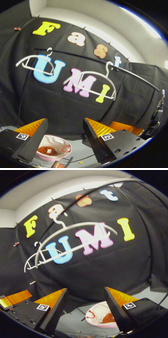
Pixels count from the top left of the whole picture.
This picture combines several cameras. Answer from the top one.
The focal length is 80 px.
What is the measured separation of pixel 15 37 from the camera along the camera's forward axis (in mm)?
449

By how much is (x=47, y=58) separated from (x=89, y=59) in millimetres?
556

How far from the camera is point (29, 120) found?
27.32 inches

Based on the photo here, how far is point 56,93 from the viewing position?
0.776 m

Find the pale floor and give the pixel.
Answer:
(80,151)

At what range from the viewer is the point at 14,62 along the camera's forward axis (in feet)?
1.738

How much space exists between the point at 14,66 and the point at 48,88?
514 mm

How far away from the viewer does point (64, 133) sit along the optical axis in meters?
0.892

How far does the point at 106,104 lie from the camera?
3.397 ft

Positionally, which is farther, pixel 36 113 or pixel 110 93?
pixel 110 93

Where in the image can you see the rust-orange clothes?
(47,150)

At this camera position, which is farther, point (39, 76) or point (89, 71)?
point (89, 71)

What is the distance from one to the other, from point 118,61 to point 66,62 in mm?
757

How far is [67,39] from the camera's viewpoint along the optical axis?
777 mm

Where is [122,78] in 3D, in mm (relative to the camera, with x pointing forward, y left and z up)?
(954, -544, 79)

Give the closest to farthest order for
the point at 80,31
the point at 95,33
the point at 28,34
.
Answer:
the point at 28,34 → the point at 80,31 → the point at 95,33

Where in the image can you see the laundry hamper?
(63,142)

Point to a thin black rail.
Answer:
(80, 57)

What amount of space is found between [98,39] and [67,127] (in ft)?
5.000

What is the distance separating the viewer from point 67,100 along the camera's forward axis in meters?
0.833

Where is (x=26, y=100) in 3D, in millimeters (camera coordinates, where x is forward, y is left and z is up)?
(655, 652, -223)
